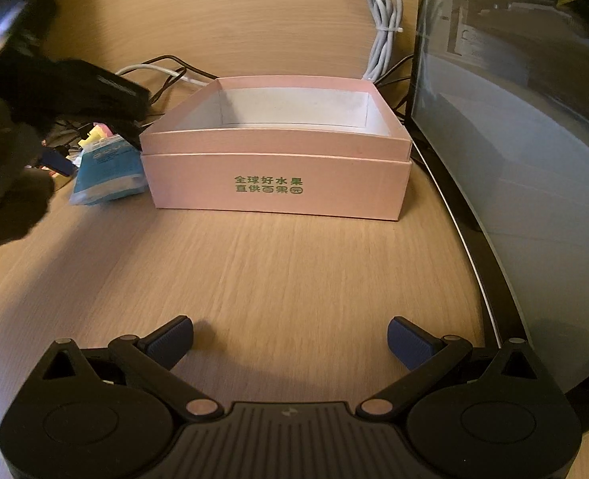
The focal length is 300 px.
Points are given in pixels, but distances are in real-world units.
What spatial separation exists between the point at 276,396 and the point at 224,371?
0.095 feet

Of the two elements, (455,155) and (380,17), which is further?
(380,17)

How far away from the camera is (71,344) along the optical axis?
0.07 meters

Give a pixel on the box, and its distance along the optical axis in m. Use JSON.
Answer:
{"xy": [278, 195], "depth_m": 0.207}

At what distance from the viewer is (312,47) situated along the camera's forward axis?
348 millimetres

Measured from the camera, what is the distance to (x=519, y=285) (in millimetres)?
119

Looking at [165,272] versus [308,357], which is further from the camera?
[165,272]

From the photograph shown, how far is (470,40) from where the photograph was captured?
16.4 cm

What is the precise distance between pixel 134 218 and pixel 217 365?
15.2 cm

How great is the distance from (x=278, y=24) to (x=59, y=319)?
0.41 metres

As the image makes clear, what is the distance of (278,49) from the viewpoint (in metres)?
0.35

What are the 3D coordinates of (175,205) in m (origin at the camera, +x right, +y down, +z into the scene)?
(-0.093, -0.027, 0.220)

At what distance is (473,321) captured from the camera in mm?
151

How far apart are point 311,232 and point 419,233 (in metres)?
0.08

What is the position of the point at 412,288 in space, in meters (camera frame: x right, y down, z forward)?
(0.073, 0.030, 0.171)

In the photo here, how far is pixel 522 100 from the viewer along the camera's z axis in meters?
0.12

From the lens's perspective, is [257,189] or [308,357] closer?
[308,357]

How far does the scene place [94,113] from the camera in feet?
0.52
